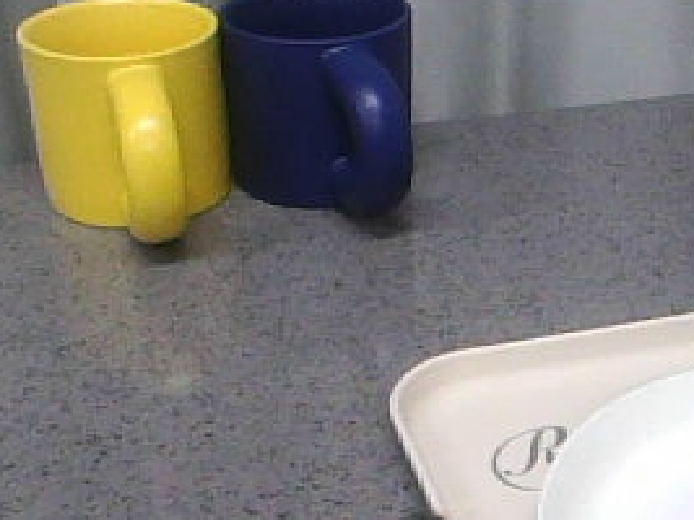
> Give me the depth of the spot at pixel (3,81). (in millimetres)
It's about 649 mm away.
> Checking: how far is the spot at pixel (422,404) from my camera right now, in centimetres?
Maybe 44.2 cm.
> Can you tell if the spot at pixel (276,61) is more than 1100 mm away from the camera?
No
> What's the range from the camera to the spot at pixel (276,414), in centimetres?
Roughly 44.7 cm from the viewpoint.
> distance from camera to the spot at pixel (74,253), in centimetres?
56.1 cm from the camera.
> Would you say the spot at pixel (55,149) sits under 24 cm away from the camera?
No
